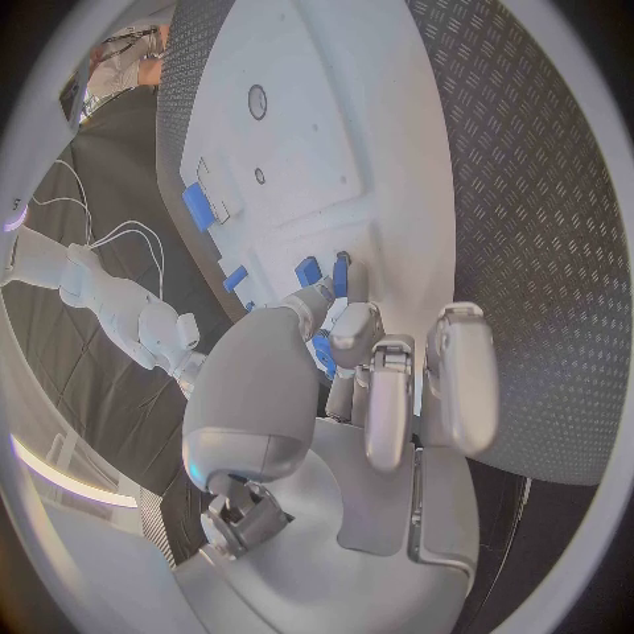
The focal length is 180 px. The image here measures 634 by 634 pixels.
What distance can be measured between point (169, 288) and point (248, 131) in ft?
3.33

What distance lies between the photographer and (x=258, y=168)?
131 millimetres

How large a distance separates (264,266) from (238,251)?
64 millimetres

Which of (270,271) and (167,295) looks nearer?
(270,271)

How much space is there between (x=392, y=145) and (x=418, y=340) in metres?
0.12

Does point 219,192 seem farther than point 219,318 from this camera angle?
No

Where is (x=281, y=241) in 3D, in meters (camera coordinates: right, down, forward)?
(-0.040, -0.064, 0.176)

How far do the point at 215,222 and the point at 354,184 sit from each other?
26.6 centimetres

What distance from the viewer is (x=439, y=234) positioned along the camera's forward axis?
87 millimetres

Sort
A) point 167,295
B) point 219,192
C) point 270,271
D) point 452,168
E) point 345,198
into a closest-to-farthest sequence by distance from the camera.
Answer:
point 452,168
point 345,198
point 219,192
point 270,271
point 167,295

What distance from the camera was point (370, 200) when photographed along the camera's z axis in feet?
0.33

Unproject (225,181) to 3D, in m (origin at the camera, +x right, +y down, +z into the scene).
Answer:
(-0.106, -0.122, 0.160)

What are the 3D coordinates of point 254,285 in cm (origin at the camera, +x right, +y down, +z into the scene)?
(-10.3, -4.0, 26.3)

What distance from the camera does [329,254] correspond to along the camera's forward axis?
5.55 inches

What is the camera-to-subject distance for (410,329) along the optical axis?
0.460 ft

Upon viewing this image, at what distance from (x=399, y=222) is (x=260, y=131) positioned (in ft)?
0.39

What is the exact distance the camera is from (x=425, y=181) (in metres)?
0.07

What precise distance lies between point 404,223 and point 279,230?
0.12m

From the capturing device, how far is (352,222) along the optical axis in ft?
0.38

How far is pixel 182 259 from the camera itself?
806mm

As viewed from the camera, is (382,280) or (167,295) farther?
(167,295)

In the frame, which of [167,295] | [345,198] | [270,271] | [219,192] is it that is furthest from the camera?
[167,295]

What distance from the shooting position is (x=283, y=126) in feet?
0.31
